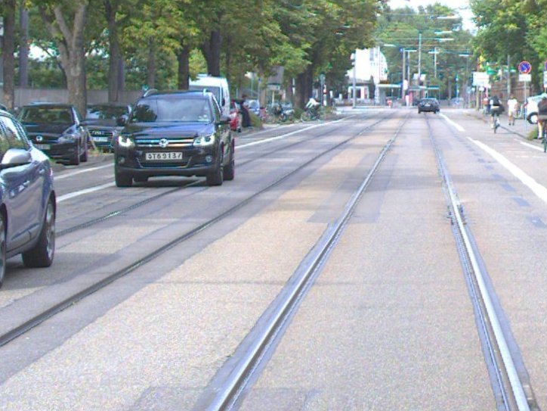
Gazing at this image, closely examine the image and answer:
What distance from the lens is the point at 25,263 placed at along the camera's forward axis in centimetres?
2074

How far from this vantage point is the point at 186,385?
13596 millimetres

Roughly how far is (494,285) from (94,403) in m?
8.59

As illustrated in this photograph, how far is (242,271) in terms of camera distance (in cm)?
2242

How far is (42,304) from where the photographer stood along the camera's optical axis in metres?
18.8

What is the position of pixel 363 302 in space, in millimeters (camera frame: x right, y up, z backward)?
(663, -707, -19050)

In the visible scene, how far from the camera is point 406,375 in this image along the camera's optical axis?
558 inches

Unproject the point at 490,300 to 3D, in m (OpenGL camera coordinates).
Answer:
(1.63, -0.71, -19.43)

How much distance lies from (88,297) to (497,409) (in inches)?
294

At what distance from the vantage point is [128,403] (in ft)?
41.9

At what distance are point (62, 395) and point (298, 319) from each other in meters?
4.86

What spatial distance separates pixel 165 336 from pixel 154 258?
8.14 m

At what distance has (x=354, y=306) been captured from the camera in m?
18.8

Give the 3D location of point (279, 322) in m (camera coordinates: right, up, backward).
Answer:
(0.05, -0.78, -17.53)

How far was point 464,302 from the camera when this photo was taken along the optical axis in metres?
19.0

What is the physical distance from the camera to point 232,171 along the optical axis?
1782 inches
